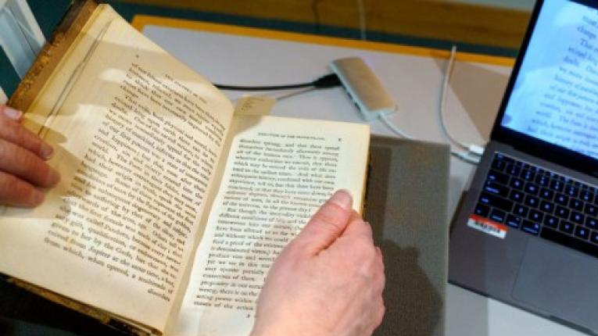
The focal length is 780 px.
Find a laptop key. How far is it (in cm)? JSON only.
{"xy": [578, 244], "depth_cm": 83.1}
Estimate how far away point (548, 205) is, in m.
0.849
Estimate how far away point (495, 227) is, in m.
0.837
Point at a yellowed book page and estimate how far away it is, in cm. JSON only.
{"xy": [265, 215], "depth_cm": 70.1}
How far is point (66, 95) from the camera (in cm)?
65.0
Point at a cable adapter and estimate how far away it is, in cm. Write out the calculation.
Position in the image: (363, 87)
Endpoints: (338, 58), (385, 113)
Apparent size = sqrt((385 - 338)^2 + (113 - 58)^2) = 72 px
Real size ≈ 8.9 cm
Distance = focal length * real size / apparent size = 780 * 8.9 / 72 = 96.4 cm
